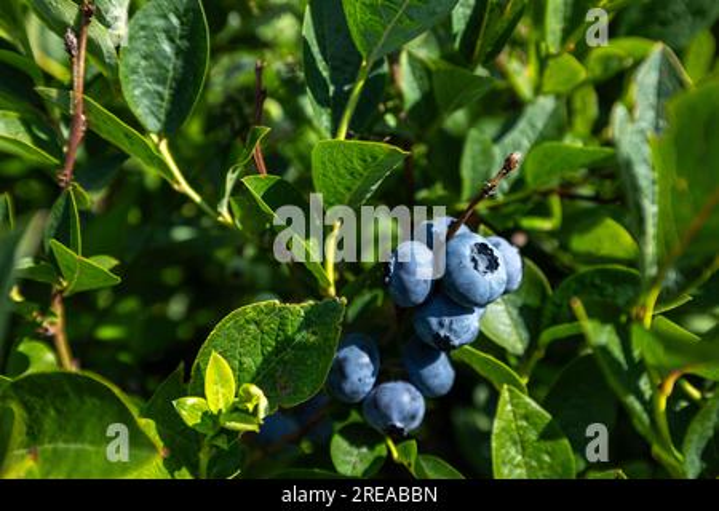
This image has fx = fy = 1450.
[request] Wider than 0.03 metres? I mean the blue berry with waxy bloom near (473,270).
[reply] no
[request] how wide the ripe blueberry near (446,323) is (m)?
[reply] I'd put it at 0.014 metres.
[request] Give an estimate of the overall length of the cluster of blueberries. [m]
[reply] Roughly 0.048 metres at its longest.
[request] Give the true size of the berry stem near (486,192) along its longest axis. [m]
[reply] Around 0.023 metres long.
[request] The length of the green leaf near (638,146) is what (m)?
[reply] I'd say 0.043 metres.
